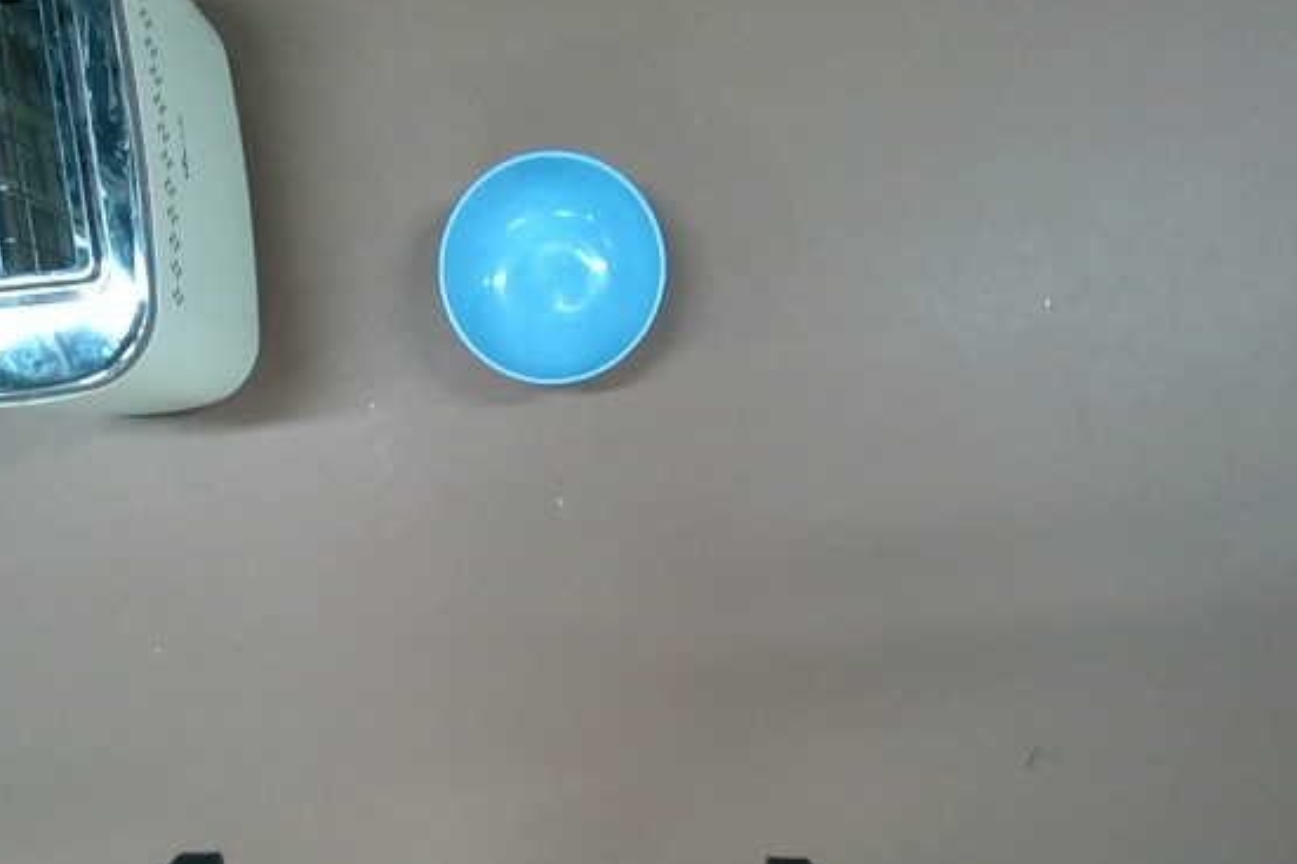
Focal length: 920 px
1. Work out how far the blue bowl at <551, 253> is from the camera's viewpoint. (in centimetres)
It's about 57.4 cm away.
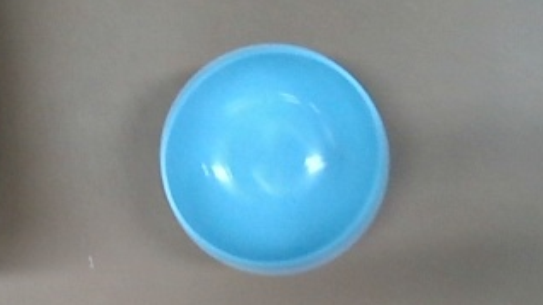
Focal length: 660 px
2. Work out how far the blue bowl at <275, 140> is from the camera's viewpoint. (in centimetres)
It's about 42.7 cm away.
